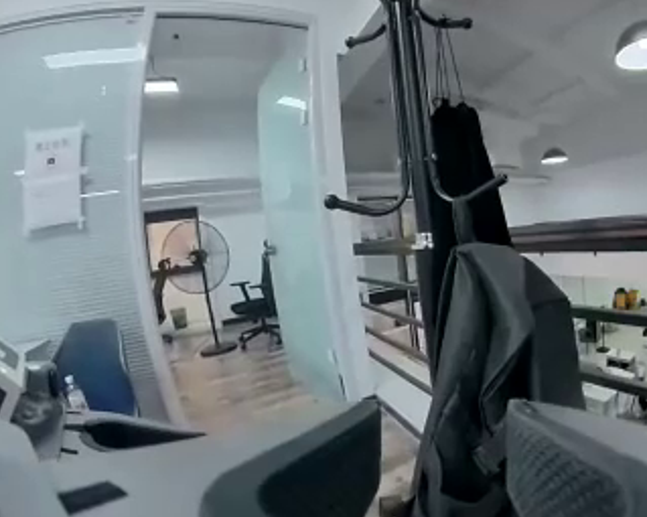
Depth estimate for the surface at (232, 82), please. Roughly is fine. 3.5 meters
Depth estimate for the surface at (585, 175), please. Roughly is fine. 3.8 meters
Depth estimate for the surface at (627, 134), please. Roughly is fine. 2.8 meters
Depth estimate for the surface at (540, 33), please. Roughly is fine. 2.4 meters
